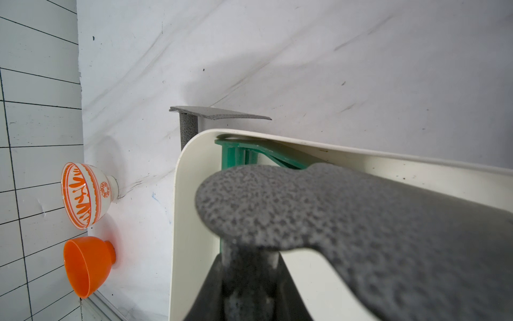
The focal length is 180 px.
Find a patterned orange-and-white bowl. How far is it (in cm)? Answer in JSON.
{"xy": [89, 188], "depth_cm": 29.9}
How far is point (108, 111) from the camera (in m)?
0.35
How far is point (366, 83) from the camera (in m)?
0.16
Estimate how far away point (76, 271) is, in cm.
37.4
